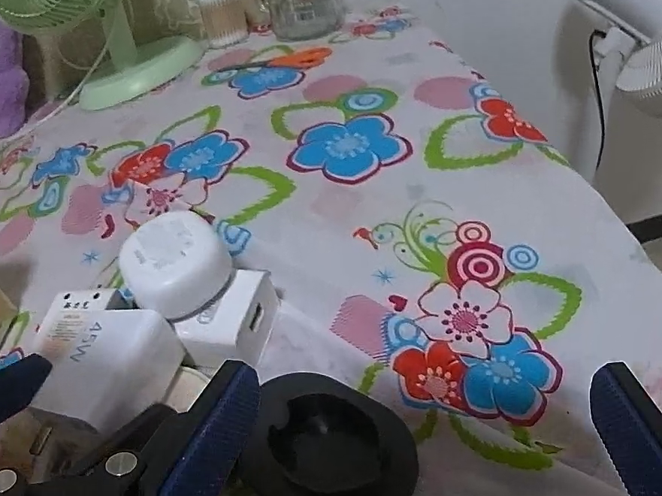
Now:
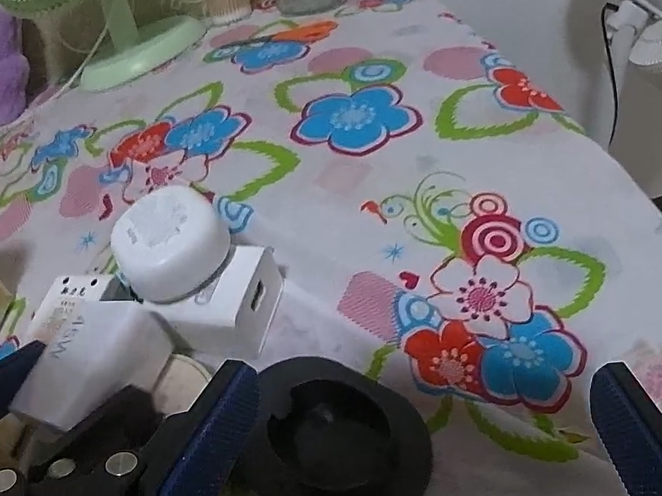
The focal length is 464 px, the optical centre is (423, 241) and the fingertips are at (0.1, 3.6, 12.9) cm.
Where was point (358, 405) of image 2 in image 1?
[351, 418]
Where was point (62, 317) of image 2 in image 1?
[69, 329]
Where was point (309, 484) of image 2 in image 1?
[306, 487]
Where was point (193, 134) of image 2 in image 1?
[192, 158]
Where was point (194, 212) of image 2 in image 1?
[199, 236]
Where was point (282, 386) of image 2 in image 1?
[280, 399]
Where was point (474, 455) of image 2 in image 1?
[457, 464]
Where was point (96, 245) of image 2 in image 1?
[99, 262]
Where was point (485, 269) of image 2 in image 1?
[469, 293]
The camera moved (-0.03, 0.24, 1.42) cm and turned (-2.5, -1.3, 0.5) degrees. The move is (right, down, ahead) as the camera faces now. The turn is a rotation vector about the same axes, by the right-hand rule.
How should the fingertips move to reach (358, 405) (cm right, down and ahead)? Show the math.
Match in image 1: (351, 418)
Lens distortion: too large to triangulate
Depth by eye ≈ 14.0 cm
Right of the camera ≈ -2.1 cm
Down from the camera ≈ 5.2 cm
Offset = (right, down, depth) - fingertips = (-2.1, 5.2, 14.0) - (0.1, 3.6, 12.9) = (-2.2, 1.6, 1.1) cm
Between the fingers? maybe
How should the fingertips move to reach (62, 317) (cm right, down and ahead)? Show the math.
Match in image 1: (69, 329)
Lens distortion: too large to triangulate
Depth by eye ≈ 15.6 cm
Right of the camera ≈ -15.9 cm
Down from the camera ≈ 3.3 cm
Offset = (right, down, depth) - fingertips = (-15.9, 3.3, 15.6) - (0.1, 3.6, 12.9) = (-16.0, -0.3, 2.7) cm
Between the fingers? no
